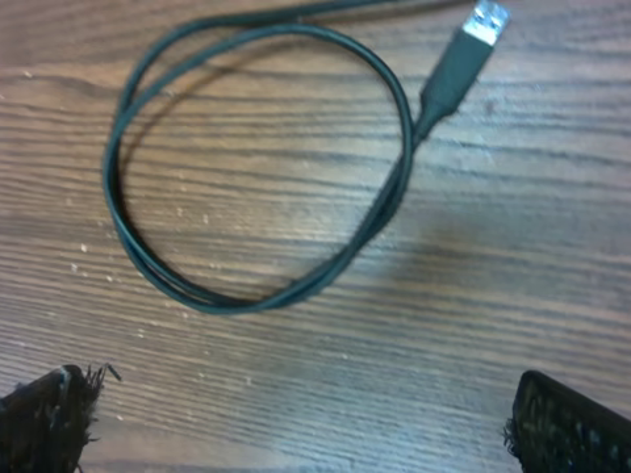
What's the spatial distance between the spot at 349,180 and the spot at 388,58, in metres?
0.047 m
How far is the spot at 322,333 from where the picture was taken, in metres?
0.169 m
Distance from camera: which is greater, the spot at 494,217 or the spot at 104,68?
the spot at 104,68
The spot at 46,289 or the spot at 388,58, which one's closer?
the spot at 388,58
